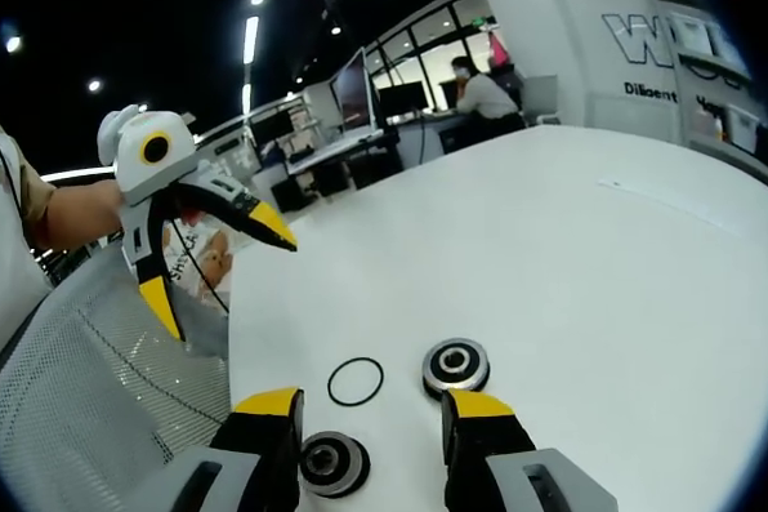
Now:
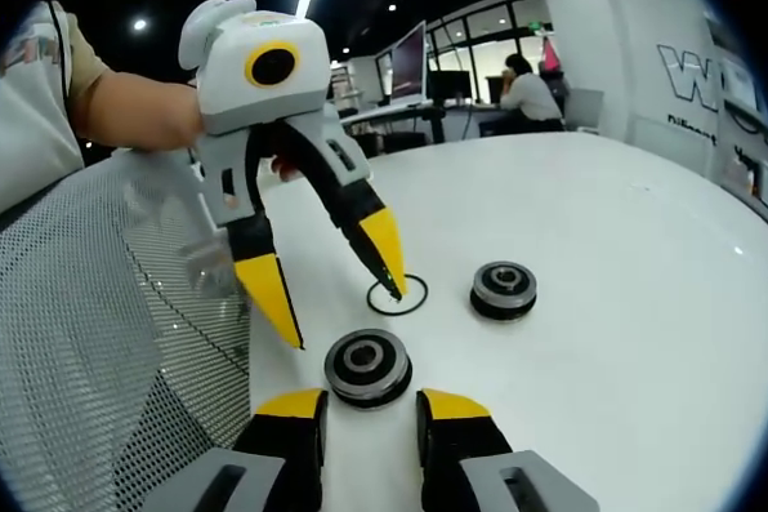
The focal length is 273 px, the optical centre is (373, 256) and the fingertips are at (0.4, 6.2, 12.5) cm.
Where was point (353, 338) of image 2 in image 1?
[312, 442]
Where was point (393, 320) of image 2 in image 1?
[353, 410]
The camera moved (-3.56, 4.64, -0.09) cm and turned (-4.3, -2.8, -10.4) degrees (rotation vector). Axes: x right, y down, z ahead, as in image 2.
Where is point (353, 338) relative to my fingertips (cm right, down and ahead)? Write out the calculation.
Match in image 1: (312, 442)
Lens distortion: too large to triangulate
Depth ≈ 14.0 cm
Right of the camera ≈ -1.0 cm
Down from the camera ≈ 4.4 cm
From the fingertips = (right, down, depth) - fingertips = (-1.0, 4.4, 14.0) - (0.4, 6.2, 12.5) = (-1.4, -1.8, 1.5) cm
Between the fingers? no
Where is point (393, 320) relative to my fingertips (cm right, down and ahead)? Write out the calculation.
Match in image 1: (353, 410)
Lens distortion: too large to triangulate
Depth ≈ 17.1 cm
Right of the camera = (x - centre x) * depth / focal length = (393 - 373) * 17.1 / 273 = 1.3 cm
Down from the camera = (y - centre y) * depth / focal length = (320 - 256) * 17.1 / 273 = 4.0 cm
From the fingertips = (right, down, depth) - fingertips = (1.3, 4.0, 17.1) - (0.4, 6.2, 12.5) = (0.9, -2.2, 4.6) cm
Between the fingers? no
